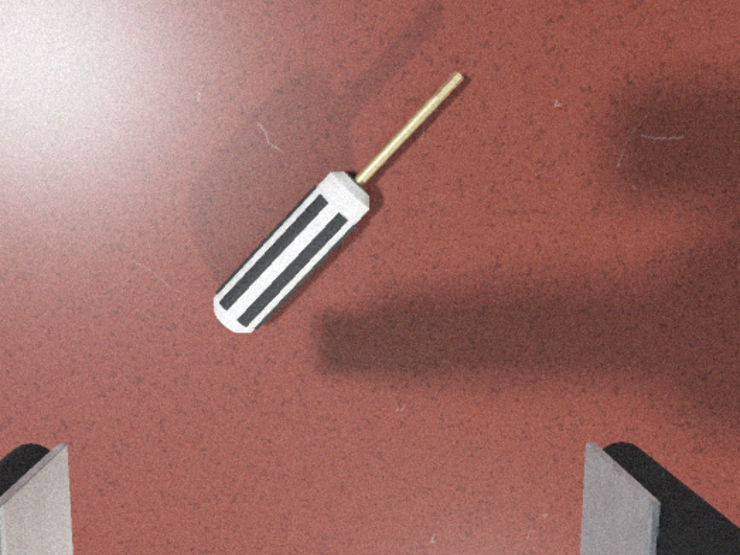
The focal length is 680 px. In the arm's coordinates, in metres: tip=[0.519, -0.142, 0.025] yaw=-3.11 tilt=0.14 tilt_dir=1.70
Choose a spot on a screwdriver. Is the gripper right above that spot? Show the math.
Screwdriver: at (307, 235)
Going straight down, the gripper lands at: (322, 306)
Offset right in the image: about -0.005 m
Offset up in the image: about 0.030 m
Image right, in the arm's axes = (cos(yaw), sin(yaw)) = (cos(-3.11), sin(-3.11)) = (-1.000, -0.032)
Image up, in the arm's axes = (-sin(yaw), cos(yaw)) = (0.032, -1.000)
Move = offset right * image right + offset up * image up = -0.005 * (-1.000, -0.032) + 0.030 * (0.032, -1.000) = (0.006, -0.030) m
Target = tip + move = (0.519, -0.142) + (0.006, -0.030) = (0.525, -0.172) m
Distance to move = sqrt(0.006^2 + (-0.030)^2) = 0.031 m
Lined up (within 0.02 m)? 0.031 >= 0.02, so no
